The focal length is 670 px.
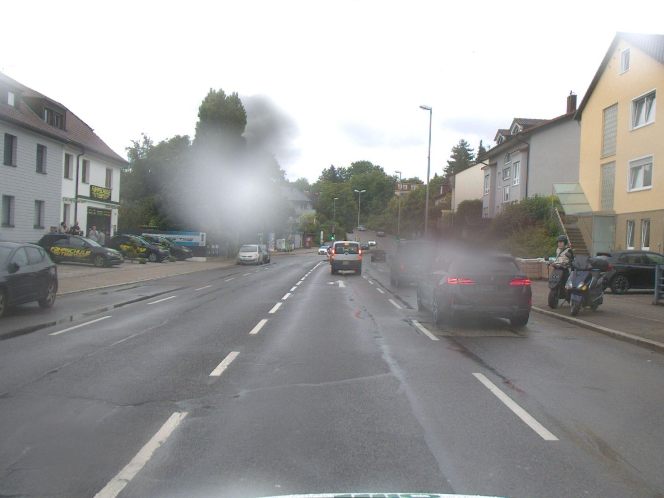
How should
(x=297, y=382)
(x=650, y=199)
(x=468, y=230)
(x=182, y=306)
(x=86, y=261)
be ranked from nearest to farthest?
(x=297, y=382)
(x=182, y=306)
(x=650, y=199)
(x=86, y=261)
(x=468, y=230)

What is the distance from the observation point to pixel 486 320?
1263 cm

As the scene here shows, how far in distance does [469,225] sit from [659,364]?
4522 cm

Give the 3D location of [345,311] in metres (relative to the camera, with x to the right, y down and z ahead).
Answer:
(0.34, 1.40, 15.87)

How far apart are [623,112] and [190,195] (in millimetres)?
34695

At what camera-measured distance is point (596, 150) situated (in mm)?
35645

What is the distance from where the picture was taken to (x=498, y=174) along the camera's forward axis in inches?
2290

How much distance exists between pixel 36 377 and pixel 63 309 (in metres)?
8.25

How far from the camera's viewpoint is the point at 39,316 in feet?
45.8

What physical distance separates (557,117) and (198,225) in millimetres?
29053

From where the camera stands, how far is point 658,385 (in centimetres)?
762

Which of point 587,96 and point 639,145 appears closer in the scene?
point 639,145

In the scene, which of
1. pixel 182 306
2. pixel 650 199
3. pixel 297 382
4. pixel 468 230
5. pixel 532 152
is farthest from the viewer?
pixel 468 230

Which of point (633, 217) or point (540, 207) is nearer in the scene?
point (633, 217)

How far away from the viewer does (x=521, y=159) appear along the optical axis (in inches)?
1929

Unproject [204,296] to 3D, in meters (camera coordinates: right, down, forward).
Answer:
(-3.74, 1.34, 19.87)

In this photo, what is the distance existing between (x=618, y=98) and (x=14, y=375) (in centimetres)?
3205

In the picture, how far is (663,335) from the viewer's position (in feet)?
37.0

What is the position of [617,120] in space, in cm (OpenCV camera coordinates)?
(1438, -617, 3332)

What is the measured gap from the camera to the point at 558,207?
40399 mm

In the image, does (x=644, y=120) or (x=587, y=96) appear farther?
(x=587, y=96)

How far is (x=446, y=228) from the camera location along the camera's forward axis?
201 feet

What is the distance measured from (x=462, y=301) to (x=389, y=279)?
19714 millimetres
